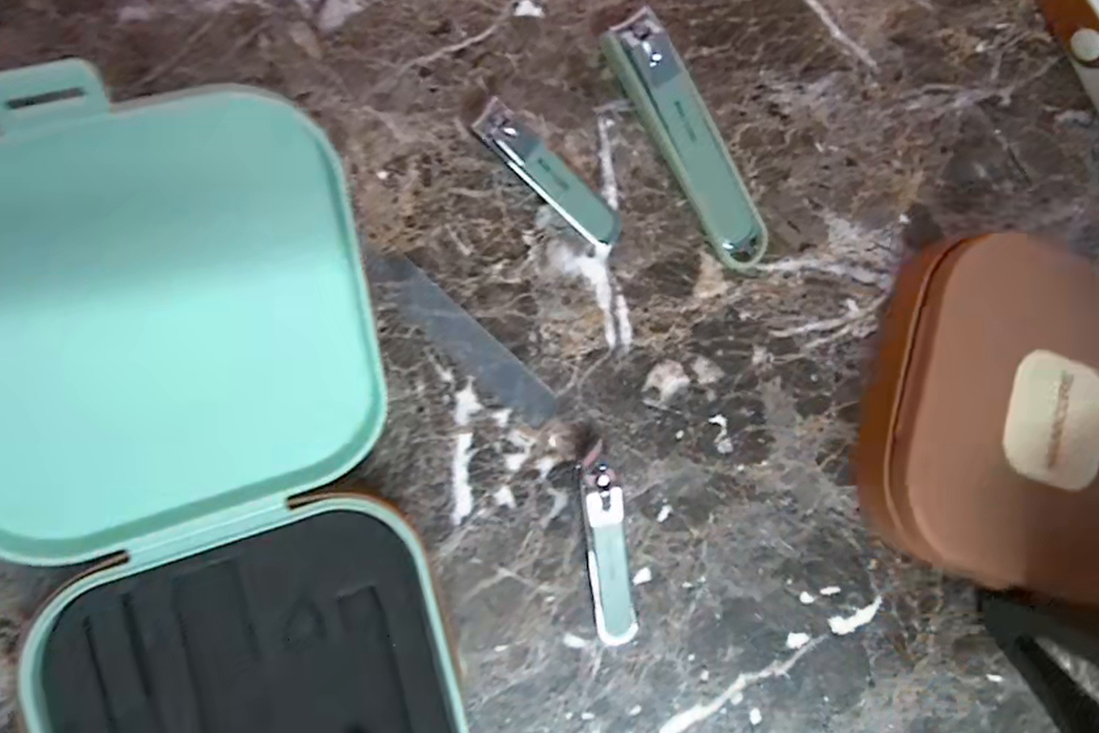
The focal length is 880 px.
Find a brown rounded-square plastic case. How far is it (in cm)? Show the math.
Location: (1006, 312)
Opposite edges: (988, 586), (1063, 251)
Size in pixels = √((1063 − 988)² + (586 − 251)²) = 343 px
Actual size ≈ 10.9 cm
Depth = focal length × actual size ÷ size in pixels = 880 × 10.9 ÷ 343 = 28.0 cm
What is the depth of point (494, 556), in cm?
27.5
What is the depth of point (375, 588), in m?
0.254
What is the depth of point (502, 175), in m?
0.283
